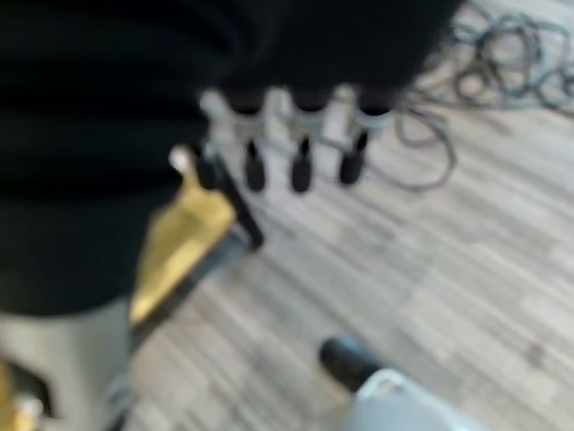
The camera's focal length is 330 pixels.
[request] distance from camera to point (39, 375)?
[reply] It's about 79 mm away.
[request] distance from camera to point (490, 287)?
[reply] It's about 562 mm away.
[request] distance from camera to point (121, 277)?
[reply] It's about 75 mm away.
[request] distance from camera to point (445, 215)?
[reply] It's about 637 mm away.
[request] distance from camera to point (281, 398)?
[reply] It's about 518 mm away.
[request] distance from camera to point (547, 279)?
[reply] It's about 557 mm away.
